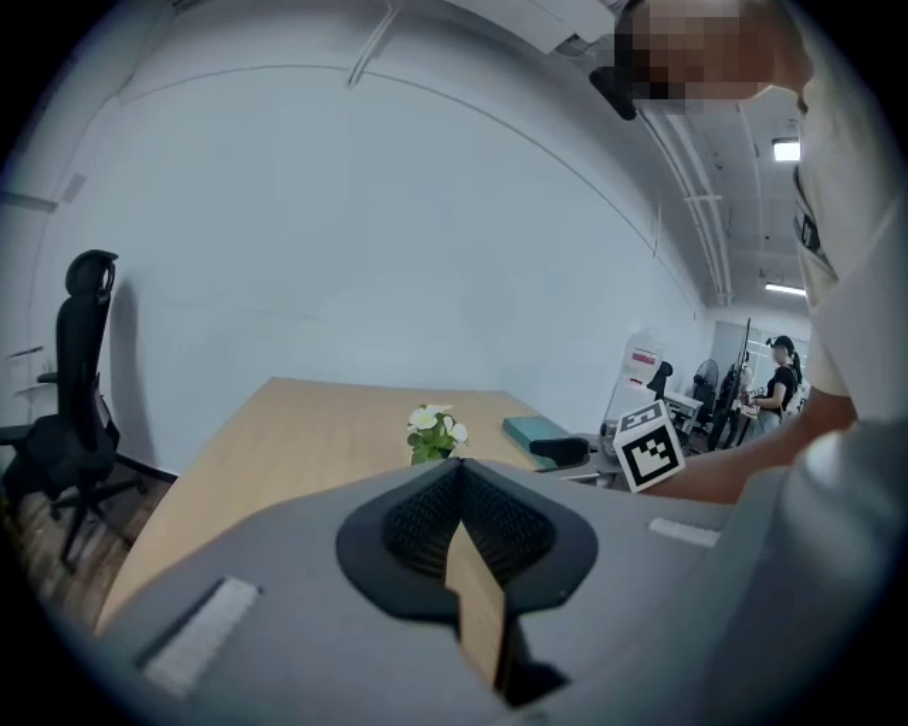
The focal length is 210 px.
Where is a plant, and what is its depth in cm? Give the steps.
Location: (434, 434)
Endpoints: (408, 436), (464, 428)
Span in pixels = sqrt((464 - 408)^2 + (436 - 428)^2) = 57 px
Physical span: about 9.7 cm
Depth = focal length * physical span / span in pixels = 210 * 9.7 / 57 = 35.7 cm
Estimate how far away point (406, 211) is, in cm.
70.3
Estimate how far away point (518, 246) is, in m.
0.918
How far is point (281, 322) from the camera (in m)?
0.630
